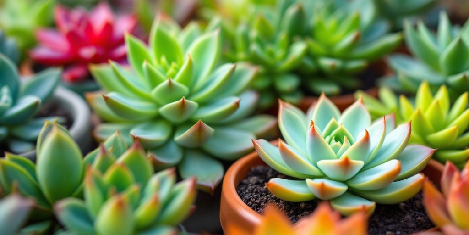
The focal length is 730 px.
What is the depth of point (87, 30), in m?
0.59
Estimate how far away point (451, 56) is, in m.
0.52
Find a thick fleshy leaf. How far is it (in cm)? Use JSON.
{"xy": [58, 165], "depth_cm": 41.0}
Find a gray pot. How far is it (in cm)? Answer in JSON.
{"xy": [76, 117], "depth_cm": 53.2}
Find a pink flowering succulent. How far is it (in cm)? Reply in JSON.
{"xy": [83, 40], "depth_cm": 59.0}
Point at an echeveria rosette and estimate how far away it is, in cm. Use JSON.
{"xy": [181, 102], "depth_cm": 46.7}
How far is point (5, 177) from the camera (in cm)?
41.0
